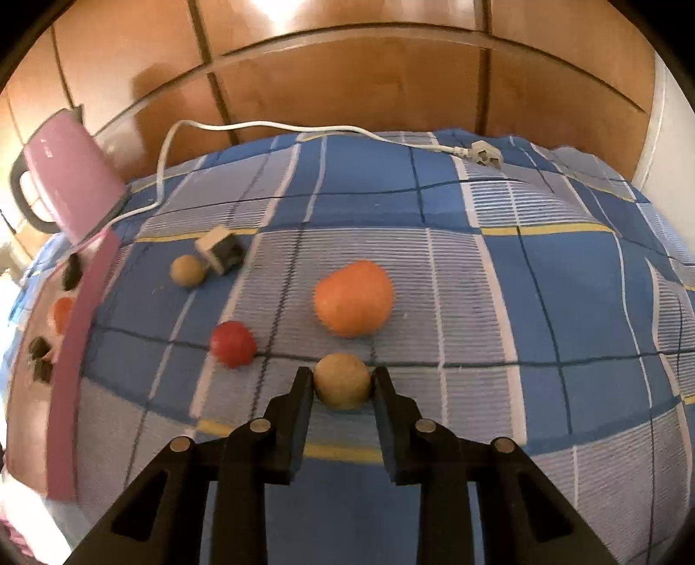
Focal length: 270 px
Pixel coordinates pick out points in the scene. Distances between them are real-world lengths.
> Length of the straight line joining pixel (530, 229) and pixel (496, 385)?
13.2 cm
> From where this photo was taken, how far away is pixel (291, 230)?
20.5 cm
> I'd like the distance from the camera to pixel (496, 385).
11.7 cm
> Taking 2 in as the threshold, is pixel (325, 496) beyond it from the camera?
yes
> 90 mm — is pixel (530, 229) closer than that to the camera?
no
